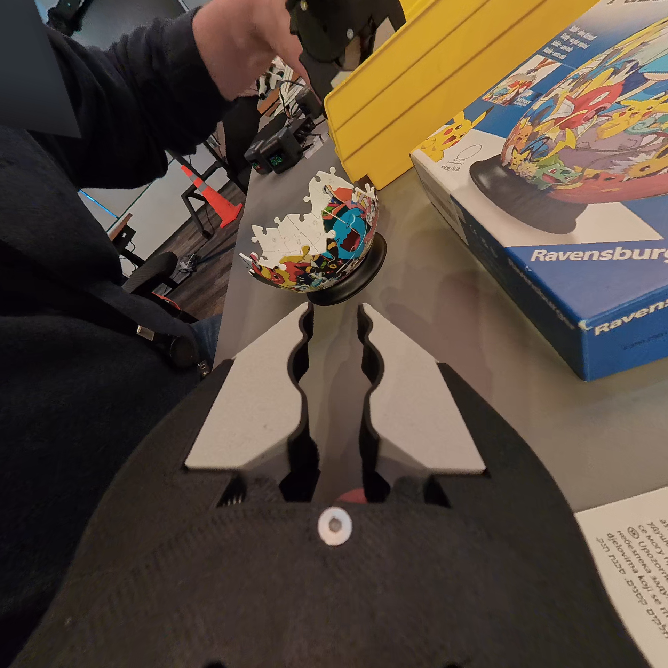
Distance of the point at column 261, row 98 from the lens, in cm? approximately 148.1 centimeters
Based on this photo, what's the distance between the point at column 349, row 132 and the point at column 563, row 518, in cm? approximately 30.8 centimeters
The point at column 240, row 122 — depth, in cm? approximately 178.4 centimeters
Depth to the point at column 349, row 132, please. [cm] approximately 26.3 centimeters
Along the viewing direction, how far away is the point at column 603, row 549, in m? approximately 0.095 meters
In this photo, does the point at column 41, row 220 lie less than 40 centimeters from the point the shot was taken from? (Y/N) Y
